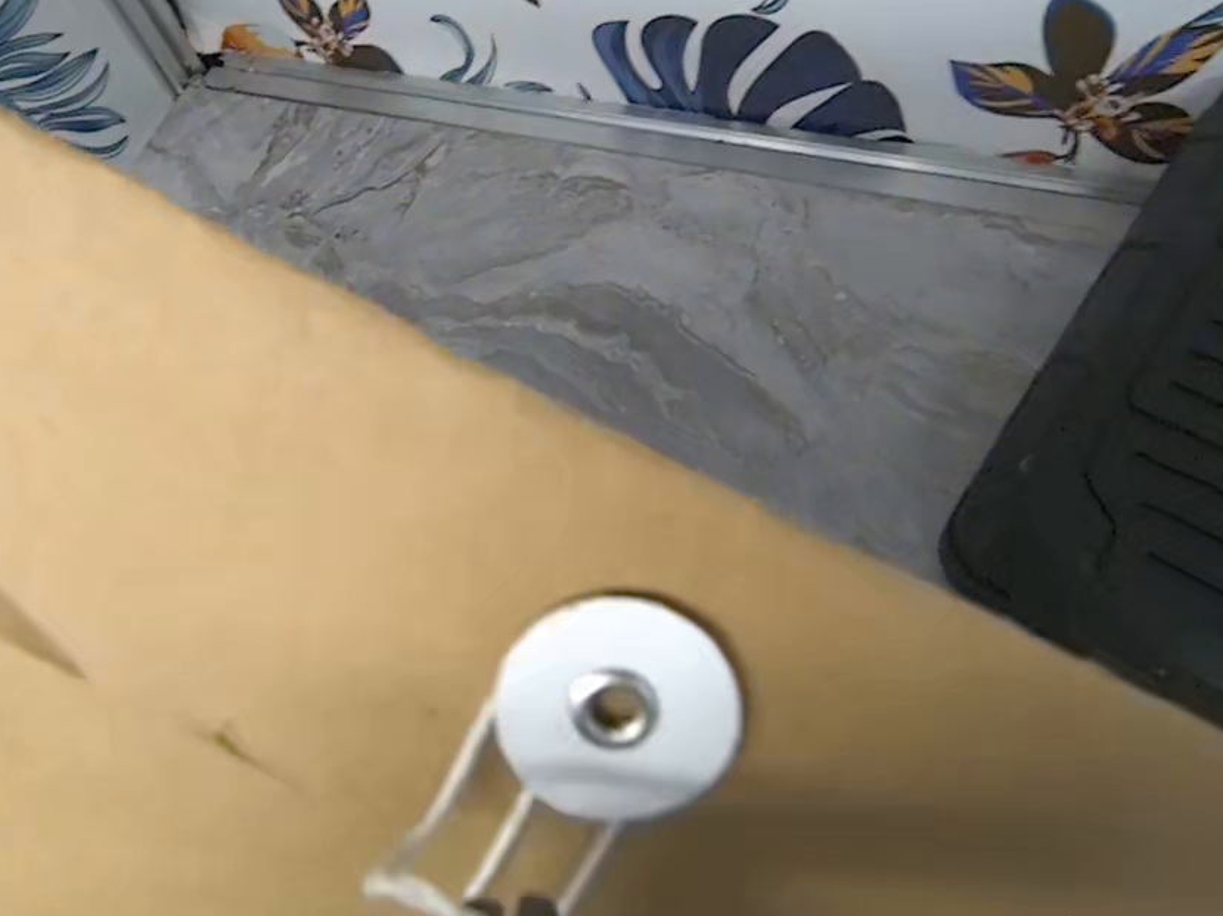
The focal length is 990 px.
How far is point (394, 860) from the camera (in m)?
0.11
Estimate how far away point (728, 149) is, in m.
0.64
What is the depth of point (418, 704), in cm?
10.3
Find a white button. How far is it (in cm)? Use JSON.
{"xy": [620, 698], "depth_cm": 9.9}
